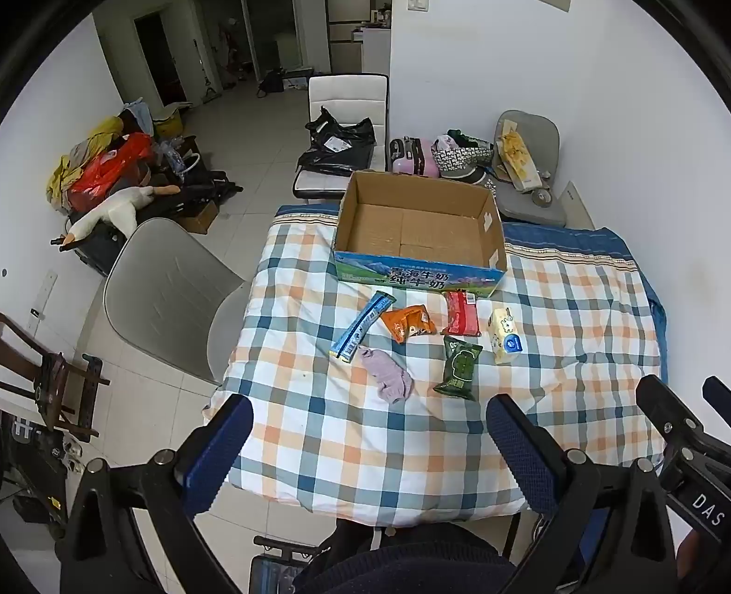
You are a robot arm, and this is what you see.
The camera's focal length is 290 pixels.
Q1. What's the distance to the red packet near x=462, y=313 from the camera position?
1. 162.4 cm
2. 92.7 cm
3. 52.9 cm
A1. 3

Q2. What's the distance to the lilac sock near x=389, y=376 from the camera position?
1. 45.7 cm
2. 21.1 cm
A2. 1

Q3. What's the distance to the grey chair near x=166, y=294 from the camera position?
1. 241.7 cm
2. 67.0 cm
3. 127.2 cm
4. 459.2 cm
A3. 2

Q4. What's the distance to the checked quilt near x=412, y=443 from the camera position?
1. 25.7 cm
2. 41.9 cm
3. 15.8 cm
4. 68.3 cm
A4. 2

